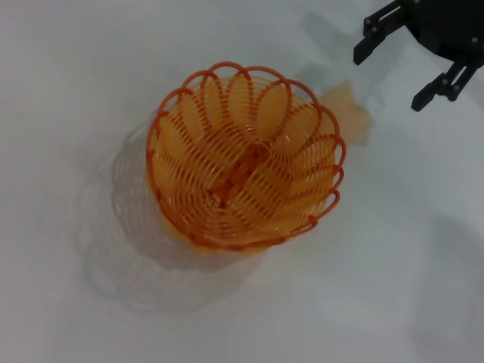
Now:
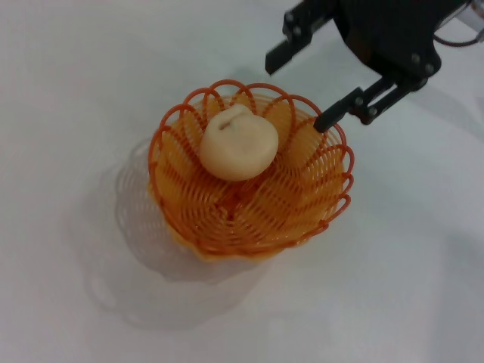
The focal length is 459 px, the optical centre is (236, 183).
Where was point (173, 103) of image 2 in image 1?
[169, 88]
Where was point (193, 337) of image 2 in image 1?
[187, 324]
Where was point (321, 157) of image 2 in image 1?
[313, 145]
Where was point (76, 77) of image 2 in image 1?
[71, 59]
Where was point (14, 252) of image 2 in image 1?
[12, 240]
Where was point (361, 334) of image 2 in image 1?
[349, 321]
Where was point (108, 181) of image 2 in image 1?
[104, 168]
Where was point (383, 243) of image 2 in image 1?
[373, 231]
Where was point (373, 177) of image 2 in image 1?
[366, 165]
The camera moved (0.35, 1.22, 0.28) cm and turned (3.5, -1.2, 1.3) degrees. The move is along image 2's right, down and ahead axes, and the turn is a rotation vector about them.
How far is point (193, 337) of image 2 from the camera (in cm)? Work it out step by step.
In image 1: (187, 324)
Lens distortion: small
Without the rotation = (187, 324) rotated by (-3.5, 1.2, -1.3) degrees = (199, 356)
Shift in y = 356 - 337 = 19 px
Pixels from centre = 356 - 183 = 173 px
Depth = (focal length · move down - pixels from centre · move ahead) / shift = (459 · 1.22 - 173 · 0.28) / 19 = (559.98 - 48.44) / 19 = 511.54 / 19 = 26.9 cm
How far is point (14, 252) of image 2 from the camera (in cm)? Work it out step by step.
In image 1: (12, 240)
Lens distortion: small
Without the rotation = (12, 240) rotated by (-3.5, 1.2, -1.3) degrees = (23, 273)
Shift in y = 273 - 252 = 21 px
Pixels from centre = 273 - 183 = 90 px
Depth = (focal length · move down - pixels from centre · move ahead) / shift = (459 · 1.22 - 90 · 0.28) / 21 = (559.98 - 25.2) / 21 = 534.78 / 21 = 25.5 cm
